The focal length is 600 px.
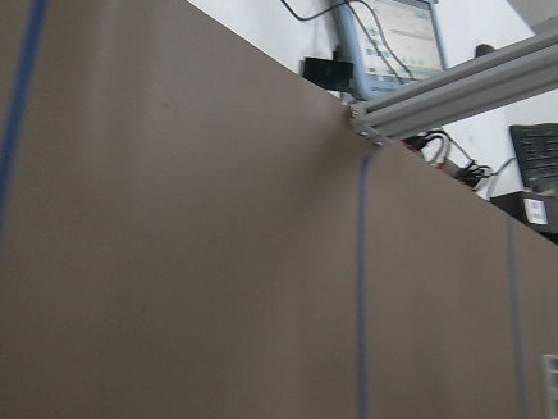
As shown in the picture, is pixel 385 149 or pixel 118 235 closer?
pixel 118 235

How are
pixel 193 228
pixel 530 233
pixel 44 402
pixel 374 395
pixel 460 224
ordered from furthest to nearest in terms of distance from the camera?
pixel 530 233, pixel 460 224, pixel 374 395, pixel 193 228, pixel 44 402

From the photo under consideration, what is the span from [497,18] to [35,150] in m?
1.273

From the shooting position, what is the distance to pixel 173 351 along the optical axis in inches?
19.52

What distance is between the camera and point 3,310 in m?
0.411

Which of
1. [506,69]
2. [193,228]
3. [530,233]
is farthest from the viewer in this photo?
[530,233]

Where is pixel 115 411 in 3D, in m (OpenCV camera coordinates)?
(-0.123, 0.153, 0.451)

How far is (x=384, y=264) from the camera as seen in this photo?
0.729m

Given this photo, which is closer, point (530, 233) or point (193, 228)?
point (193, 228)

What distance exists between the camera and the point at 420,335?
0.753 m

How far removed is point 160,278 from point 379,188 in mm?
348

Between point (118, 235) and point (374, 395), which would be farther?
point (374, 395)

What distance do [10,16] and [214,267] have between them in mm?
256

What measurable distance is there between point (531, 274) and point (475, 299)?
223 millimetres

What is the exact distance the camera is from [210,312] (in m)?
0.530

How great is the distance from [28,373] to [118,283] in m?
0.093

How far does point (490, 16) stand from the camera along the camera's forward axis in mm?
1397

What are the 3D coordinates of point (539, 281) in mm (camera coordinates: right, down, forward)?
(471, 129, 1050)

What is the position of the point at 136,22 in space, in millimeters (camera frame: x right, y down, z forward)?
(-125, -164, 537)

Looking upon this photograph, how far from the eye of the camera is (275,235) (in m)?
0.607

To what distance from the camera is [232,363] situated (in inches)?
21.08

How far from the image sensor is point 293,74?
2.213ft

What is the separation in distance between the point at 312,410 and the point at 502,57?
401 millimetres
